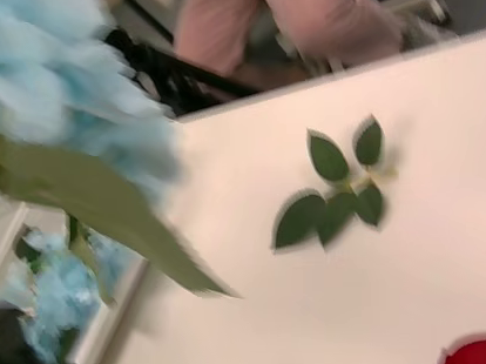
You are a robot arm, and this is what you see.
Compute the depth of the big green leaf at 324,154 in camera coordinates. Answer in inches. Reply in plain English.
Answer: The distance from the camera to the big green leaf at 324,154 is 17 in.
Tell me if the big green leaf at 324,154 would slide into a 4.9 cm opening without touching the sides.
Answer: yes
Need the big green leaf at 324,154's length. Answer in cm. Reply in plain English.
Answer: The overall length of the big green leaf at 324,154 works out to 6 cm.
